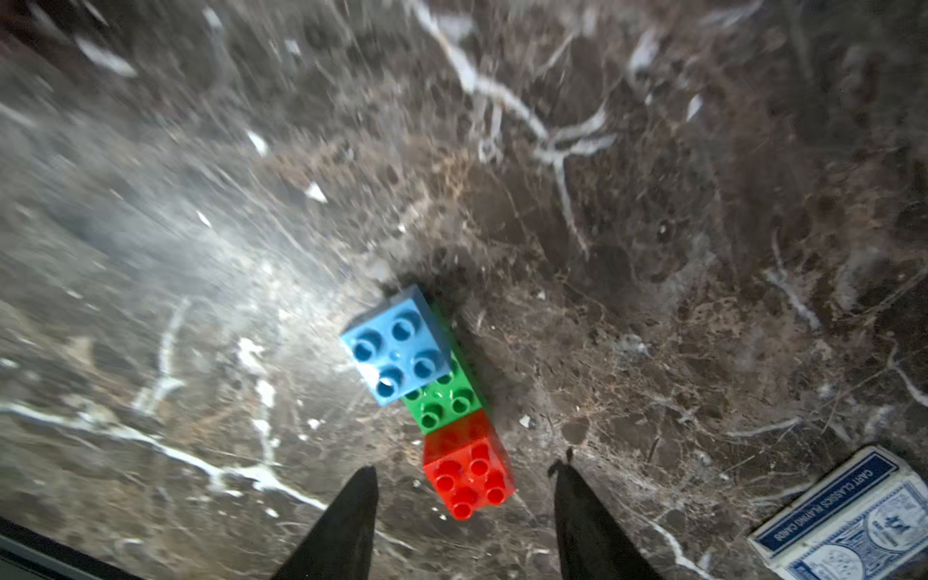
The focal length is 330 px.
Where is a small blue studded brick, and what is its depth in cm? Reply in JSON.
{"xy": [398, 345], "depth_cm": 12.2}
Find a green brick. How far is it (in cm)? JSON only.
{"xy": [449, 397], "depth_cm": 15.0}
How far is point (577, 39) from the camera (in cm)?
12.9
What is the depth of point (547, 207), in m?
0.148
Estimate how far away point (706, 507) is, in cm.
20.7
